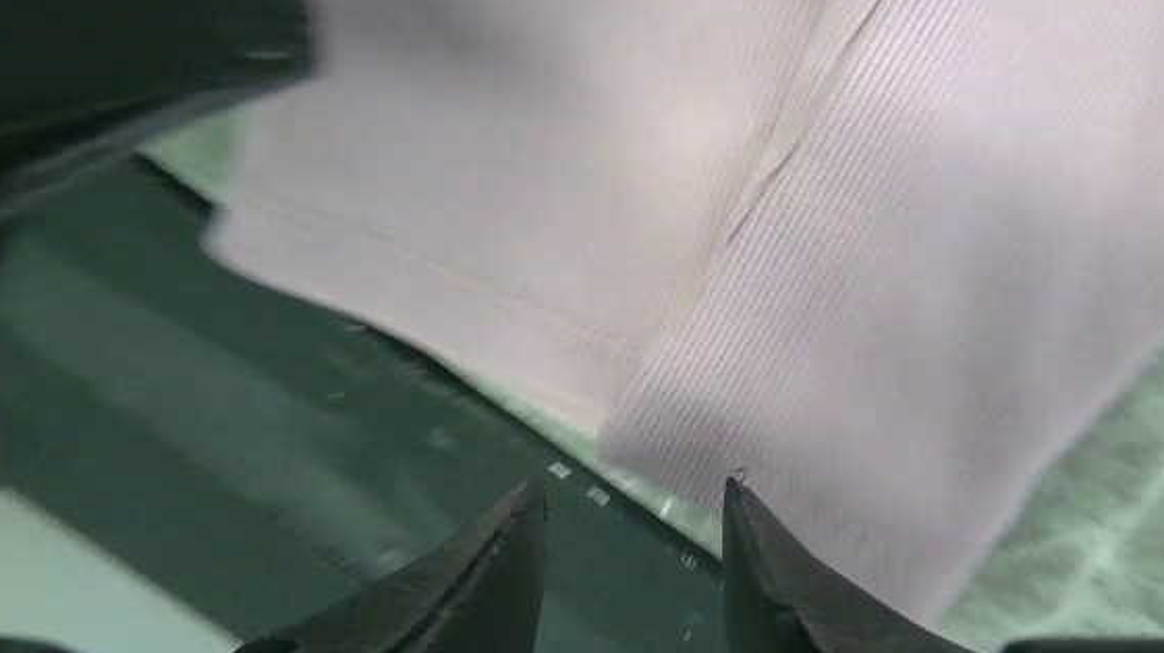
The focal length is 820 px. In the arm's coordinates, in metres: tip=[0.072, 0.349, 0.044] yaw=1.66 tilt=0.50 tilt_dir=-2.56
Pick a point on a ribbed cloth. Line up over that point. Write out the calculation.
Ribbed cloth: pixel (820, 202)
Going straight down, the gripper lands at: (640, 487)
Offset right in the image ≈ 0.029 m
Offset up in the image ≈ 0.053 m
Image right, in the arm's axes = (cos(yaw), sin(yaw)) = (cos(1.66), sin(1.66)) = (-0.089, 0.996)
Image up, in the arm's axes = (-sin(yaw), cos(yaw)) = (-0.996, -0.089)
Move = offset right * image right + offset up * image up = 0.029 * (-0.089, 0.996) + 0.053 * (-0.996, -0.089) = (-0.055, 0.024) m
Target = tip + move = (0.072, 0.349) + (-0.055, 0.024) = (0.017, 0.373) m
Distance to move = sqrt((-0.055)^2 + 0.024^2) = 0.060 m
Lined up before moving (within 0.02 m)? 0.060 >= 0.02, so no
